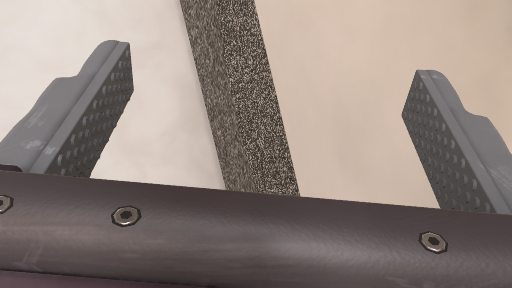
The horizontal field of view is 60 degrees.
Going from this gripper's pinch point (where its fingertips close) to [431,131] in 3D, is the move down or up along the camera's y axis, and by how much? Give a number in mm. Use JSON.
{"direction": "down", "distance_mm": 20}

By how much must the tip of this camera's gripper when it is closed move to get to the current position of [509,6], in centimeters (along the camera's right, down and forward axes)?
(19.0, -8.3, 17.9)

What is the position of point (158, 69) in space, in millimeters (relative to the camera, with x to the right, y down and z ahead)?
(-654, -499, 2967)

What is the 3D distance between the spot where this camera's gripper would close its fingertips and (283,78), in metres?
0.51

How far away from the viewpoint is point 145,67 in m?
2.93

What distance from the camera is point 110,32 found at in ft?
9.35

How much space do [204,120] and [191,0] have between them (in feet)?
2.62

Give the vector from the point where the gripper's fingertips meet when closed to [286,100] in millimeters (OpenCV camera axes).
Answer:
(41, -43, 510)

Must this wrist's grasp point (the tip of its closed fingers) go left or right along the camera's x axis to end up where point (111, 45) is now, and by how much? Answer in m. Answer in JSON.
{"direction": "left", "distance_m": 0.054}

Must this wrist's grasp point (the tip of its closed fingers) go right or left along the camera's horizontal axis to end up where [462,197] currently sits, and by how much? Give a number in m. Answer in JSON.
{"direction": "right", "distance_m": 0.048}

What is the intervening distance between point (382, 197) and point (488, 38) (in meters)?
0.23

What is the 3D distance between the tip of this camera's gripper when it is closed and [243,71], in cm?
230.0

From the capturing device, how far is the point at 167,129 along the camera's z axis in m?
2.97

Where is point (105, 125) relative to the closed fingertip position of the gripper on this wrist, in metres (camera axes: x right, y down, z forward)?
(-0.051, 0.018, -0.028)

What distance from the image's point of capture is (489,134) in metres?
0.12

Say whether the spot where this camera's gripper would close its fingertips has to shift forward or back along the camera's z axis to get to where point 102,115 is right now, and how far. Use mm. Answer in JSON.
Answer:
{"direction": "back", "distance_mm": 30}

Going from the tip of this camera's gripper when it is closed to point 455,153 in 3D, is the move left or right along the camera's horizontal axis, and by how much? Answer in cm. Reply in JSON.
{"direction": "right", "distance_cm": 5.0}

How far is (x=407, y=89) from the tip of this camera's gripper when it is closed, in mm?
328

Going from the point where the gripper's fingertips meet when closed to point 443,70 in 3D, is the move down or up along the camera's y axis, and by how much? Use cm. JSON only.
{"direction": "up", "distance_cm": 4.4}

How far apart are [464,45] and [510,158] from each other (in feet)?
1.00
